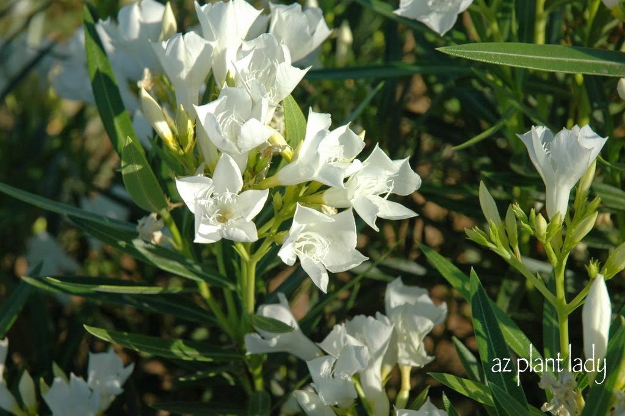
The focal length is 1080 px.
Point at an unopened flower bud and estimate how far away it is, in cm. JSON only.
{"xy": [597, 321], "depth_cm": 41.6}
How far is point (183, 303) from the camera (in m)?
0.536
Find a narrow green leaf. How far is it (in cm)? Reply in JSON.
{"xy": [132, 300], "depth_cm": 53.9}
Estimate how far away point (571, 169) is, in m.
0.433
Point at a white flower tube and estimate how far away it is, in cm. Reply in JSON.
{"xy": [376, 186], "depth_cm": 44.3}
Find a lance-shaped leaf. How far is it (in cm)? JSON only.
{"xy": [165, 346], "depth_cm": 49.9}
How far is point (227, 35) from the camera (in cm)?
45.5
